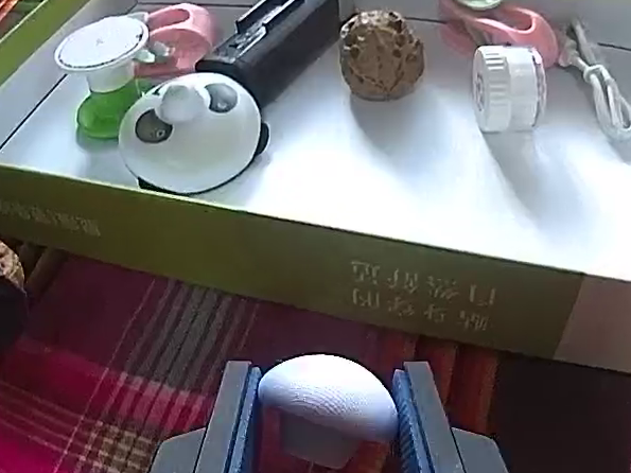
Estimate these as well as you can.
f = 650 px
Shifting the pink clip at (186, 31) which way, left or right in the camera view, would widen the horizontal gap between it and the white mushroom-shaped knob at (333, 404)?
a) right
b) left
=> b)
If the white mushroom-shaped knob and the pink clip swapped places, would the white mushroom-shaped knob end up closer to the camera than it is now?
a) no
b) yes
=> a)
Would a leftward swipe starting at the pink clip, as seen by the camera, head toward the walnut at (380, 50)?
a) no
b) yes
=> a)
Which way, right or left, is the correct direction to pan the camera to centre the green-and-white cardboard box at (557, 241)?
a) right
b) left
=> a)
If the picture loses rows of pixels from its top, does the white mushroom-shaped knob outlast the pink clip?
a) yes
b) no
=> a)
In a depth map coloured red for near and blue for far, would the walnut be bluer than the white mushroom-shaped knob?
a) no
b) yes
=> b)
